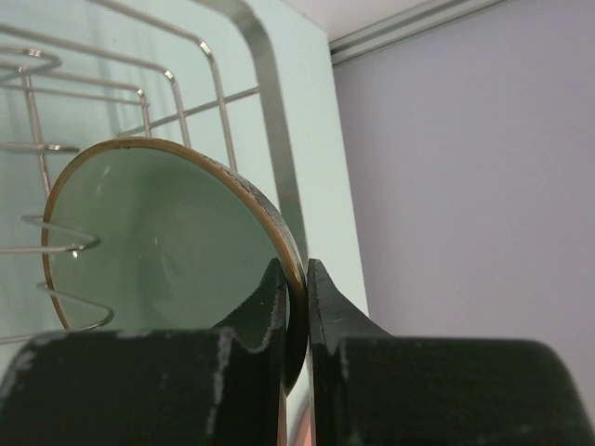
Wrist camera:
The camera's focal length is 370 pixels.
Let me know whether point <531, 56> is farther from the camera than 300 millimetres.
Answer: Yes
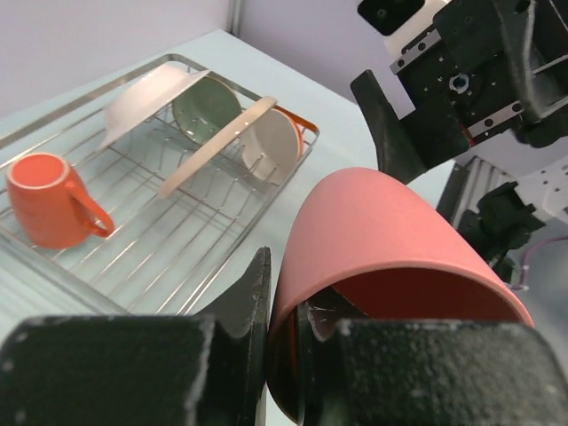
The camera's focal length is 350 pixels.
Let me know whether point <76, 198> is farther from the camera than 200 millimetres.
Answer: Yes
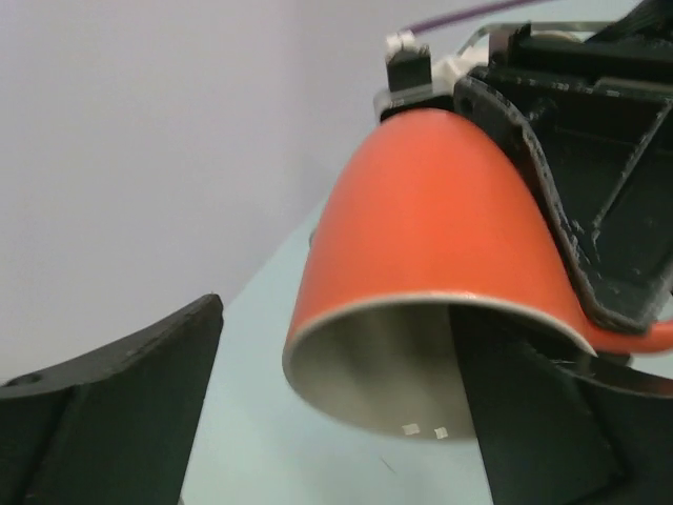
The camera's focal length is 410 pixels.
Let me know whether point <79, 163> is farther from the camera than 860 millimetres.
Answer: No
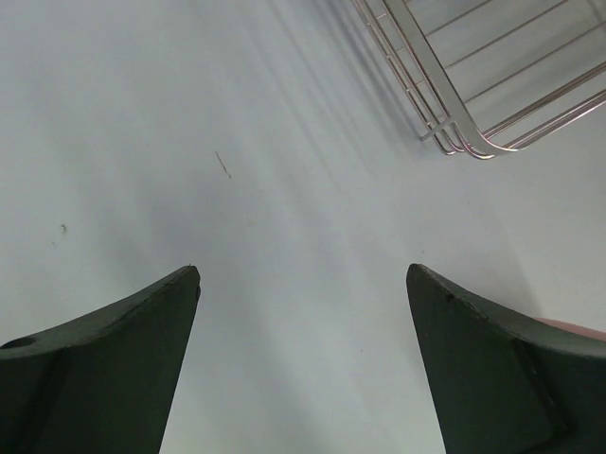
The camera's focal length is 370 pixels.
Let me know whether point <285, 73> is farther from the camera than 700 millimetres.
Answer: No
